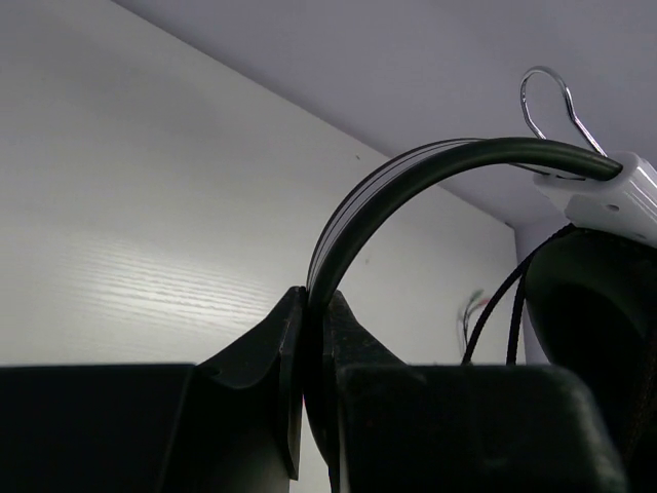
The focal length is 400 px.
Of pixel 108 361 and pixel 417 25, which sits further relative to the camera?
pixel 417 25

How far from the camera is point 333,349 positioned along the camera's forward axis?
8.8cm

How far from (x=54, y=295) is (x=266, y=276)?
206 mm

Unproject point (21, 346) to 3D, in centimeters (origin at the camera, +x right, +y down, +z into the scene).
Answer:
(-24.3, 7.4, 31.1)

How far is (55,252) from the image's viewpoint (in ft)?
1.114

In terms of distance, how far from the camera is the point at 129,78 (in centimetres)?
41.3

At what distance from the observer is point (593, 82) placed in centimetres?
48.9

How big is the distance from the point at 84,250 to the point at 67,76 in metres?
0.168

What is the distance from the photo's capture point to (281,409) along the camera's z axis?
7.4 centimetres

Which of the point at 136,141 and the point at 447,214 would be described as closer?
the point at 136,141

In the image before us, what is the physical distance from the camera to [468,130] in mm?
595

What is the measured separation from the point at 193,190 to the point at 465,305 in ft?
1.671

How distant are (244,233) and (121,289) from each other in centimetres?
14.4

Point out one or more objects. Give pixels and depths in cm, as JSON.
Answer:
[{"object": "headband", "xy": [389, 195], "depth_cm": 11.7}]

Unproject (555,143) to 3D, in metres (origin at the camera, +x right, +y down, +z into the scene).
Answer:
(0.070, -0.034, 0.124)

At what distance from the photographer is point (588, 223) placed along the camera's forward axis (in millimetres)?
151

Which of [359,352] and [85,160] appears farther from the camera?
[85,160]

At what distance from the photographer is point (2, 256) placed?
1.035 feet
